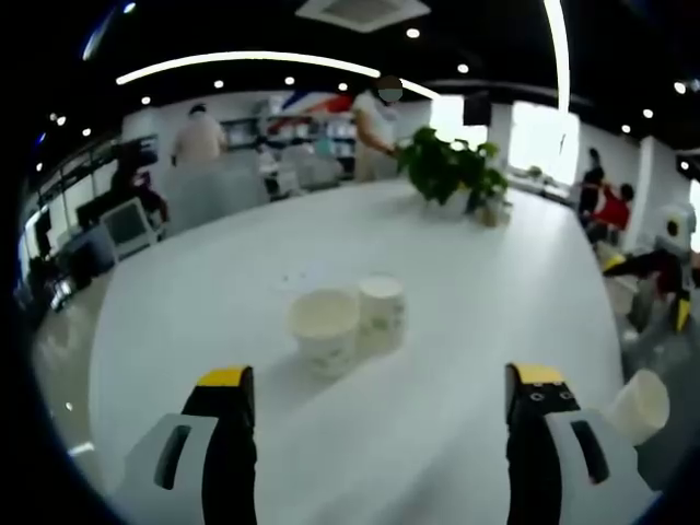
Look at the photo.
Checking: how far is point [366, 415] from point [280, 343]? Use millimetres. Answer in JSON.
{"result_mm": 148}
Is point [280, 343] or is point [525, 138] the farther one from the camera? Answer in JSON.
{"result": "point [525, 138]"}
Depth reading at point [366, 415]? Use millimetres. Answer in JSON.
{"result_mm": 202}
